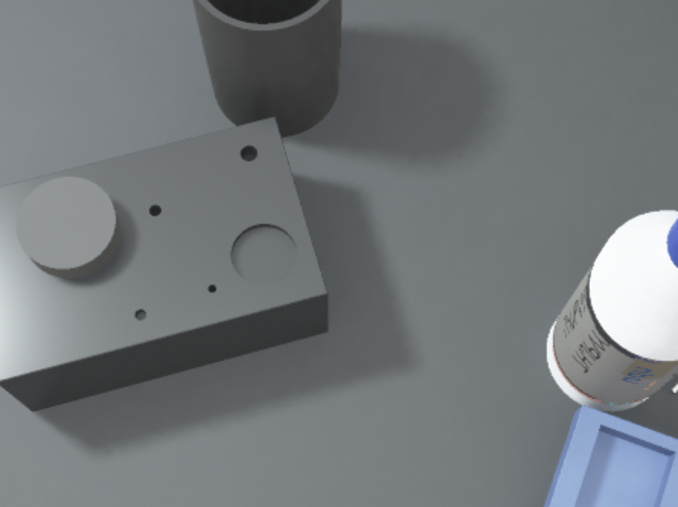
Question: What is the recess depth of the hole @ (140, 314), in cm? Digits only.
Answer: 0.5

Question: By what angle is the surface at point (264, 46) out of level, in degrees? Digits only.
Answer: 90

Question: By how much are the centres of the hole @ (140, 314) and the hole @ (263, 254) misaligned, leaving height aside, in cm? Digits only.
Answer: 6.9

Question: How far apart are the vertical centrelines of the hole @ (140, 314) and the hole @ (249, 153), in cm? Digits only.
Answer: 10.2

